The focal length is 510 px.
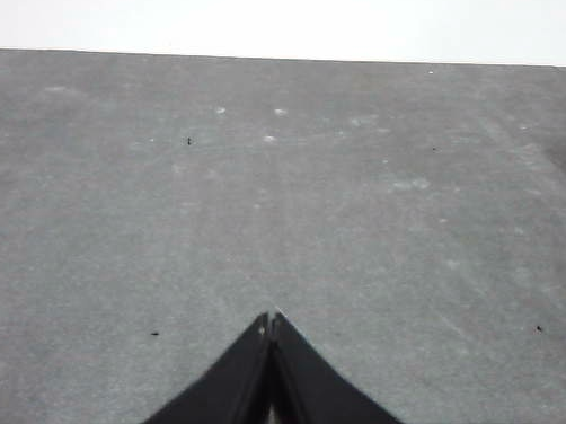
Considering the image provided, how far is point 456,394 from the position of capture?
0.255 metres

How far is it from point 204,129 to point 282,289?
24.7 cm

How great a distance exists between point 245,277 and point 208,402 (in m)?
0.234

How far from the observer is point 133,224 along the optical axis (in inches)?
14.14

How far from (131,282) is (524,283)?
24.8cm

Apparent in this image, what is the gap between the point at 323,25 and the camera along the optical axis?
0.700 m

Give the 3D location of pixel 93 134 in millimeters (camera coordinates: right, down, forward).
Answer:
(-178, -72, 479)

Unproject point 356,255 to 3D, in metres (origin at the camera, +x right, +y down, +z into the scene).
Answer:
(0.050, 0.029, 0.346)

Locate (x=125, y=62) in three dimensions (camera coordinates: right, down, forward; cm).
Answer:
(-20.3, -19.3, 66.5)

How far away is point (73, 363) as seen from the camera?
0.254m

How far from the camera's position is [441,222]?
0.388 m

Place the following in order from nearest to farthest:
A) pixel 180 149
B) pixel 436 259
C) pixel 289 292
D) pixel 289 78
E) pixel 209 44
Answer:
pixel 289 292, pixel 436 259, pixel 180 149, pixel 289 78, pixel 209 44

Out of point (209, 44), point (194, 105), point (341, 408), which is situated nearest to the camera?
point (341, 408)

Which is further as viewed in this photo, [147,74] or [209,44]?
[209,44]

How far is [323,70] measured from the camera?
2.252 ft

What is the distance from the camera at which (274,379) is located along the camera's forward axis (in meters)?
0.109

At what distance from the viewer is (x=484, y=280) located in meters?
0.333

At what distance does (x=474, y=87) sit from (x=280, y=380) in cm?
64.1

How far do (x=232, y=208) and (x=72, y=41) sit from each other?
17.55 inches

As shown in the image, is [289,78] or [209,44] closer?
[289,78]

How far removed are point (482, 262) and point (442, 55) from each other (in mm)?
471

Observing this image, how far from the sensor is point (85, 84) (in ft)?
1.931

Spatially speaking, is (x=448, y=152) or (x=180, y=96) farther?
(x=180, y=96)
